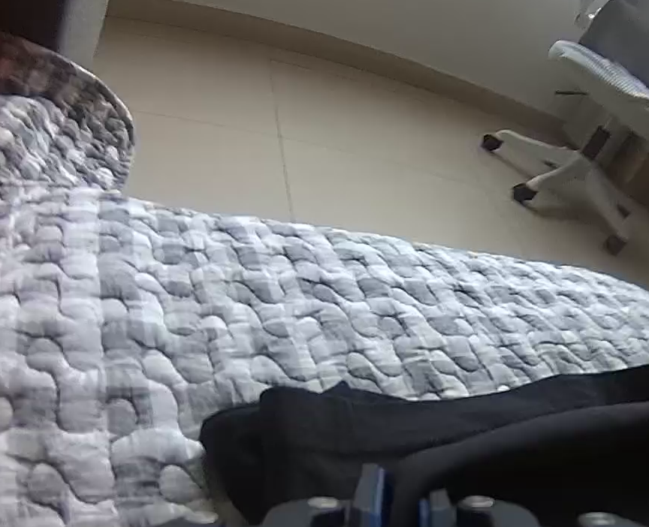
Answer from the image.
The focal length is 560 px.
Prompt: For this image, is the camera closer to the spot at pixel (314, 19) or not, when compared with the spot at pixel (487, 268)?
[a] Yes
[b] No
Response: b

Prompt: Tell me how far it is between the spot at pixel (236, 210) and the spot at pixel (487, 268).
[a] 2.6 ft
[b] 7.7 ft
[c] 4.5 ft
[d] 13.2 ft
Response: a

Prompt: The spot at pixel (370, 64) is how far from the camera?
[a] 6.9 ft
[b] 4.0 ft
[c] 12.1 ft
[d] 2.3 ft
Response: a

